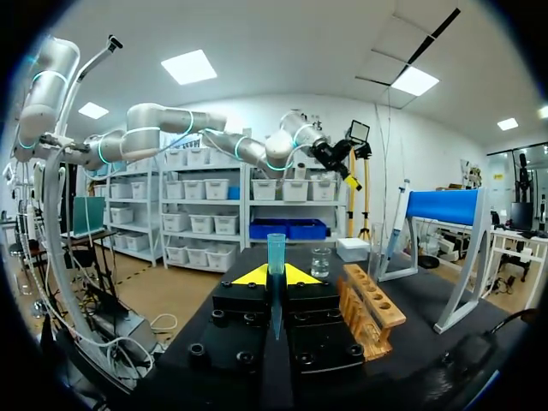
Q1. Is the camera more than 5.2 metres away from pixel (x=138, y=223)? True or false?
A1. false

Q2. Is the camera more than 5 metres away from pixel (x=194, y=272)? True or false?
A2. false

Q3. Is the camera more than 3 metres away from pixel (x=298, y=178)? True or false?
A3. false

